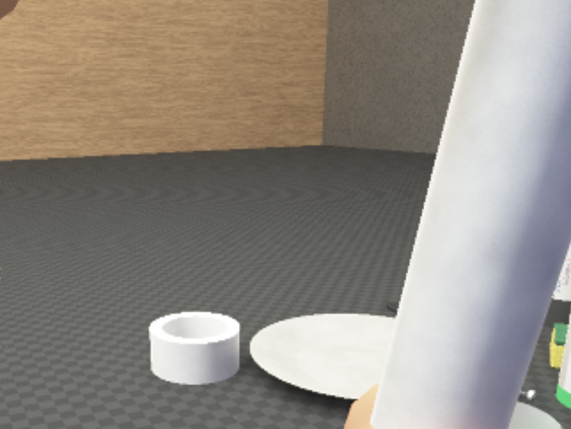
Tell me whether the spot at (387, 296) is closer to the camera than the spot at (488, 369).
a) No b) Yes
a)
Tell me whether the spot at (325, 339) is closer to the camera than the spot at (11, 195).
a) Yes b) No
a)
Tell me whether the spot at (399, 346) is closer to the camera than the spot at (543, 369).
a) No b) Yes
b)
Need depth of the spot at (472, 295) from the camera.
a) 415 millimetres b) 251 millimetres
b)
